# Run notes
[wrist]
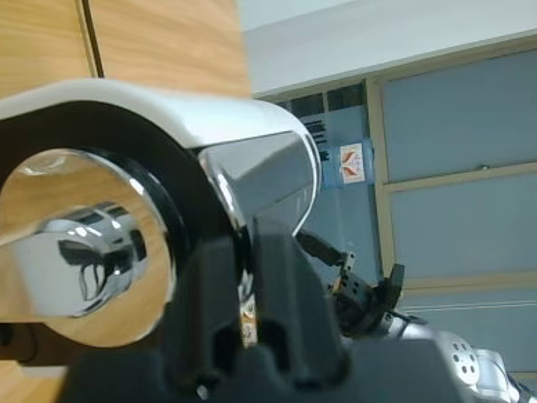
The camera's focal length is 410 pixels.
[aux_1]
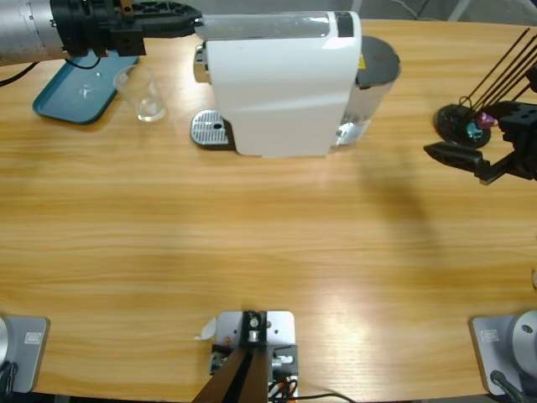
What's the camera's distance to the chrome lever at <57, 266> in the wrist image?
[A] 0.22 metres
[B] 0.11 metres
B
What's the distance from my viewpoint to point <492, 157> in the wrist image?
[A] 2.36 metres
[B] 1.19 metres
A
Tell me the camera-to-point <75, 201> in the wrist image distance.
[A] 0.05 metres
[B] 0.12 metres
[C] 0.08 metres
B
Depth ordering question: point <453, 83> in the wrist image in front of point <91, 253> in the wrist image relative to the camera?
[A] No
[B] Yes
A
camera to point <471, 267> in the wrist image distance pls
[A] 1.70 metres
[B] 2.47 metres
B
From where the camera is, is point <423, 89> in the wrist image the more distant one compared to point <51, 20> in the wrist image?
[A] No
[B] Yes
B
